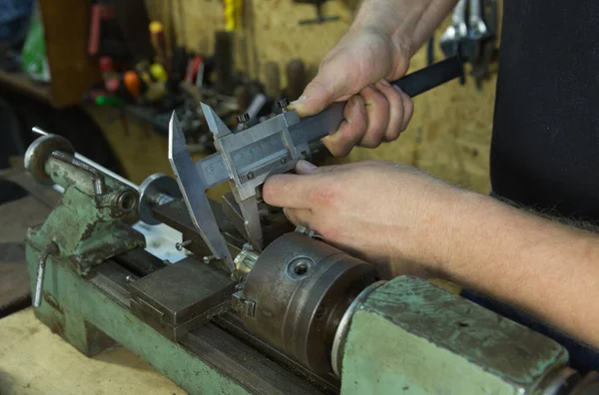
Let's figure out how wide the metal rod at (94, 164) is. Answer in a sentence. The metal rod at (94, 164) has a width of 0.005 m.
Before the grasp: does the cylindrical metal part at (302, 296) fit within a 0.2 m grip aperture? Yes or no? Yes.
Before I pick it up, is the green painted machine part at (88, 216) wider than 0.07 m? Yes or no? Yes.
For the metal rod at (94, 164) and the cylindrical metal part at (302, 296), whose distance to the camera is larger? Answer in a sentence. Of the metal rod at (94, 164) and the cylindrical metal part at (302, 296), the more distant from the viewpoint is the metal rod.
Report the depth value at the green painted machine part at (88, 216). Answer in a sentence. The z-distance from the camera to the green painted machine part at (88, 216) is 0.776 m.
